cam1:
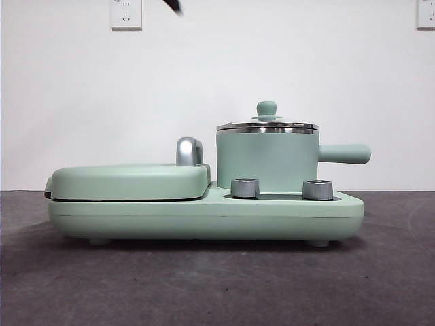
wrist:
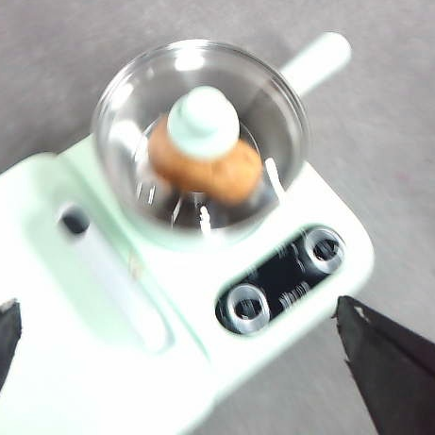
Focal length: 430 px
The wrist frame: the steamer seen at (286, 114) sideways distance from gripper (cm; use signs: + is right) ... 8
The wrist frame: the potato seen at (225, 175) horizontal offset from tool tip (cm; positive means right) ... 3
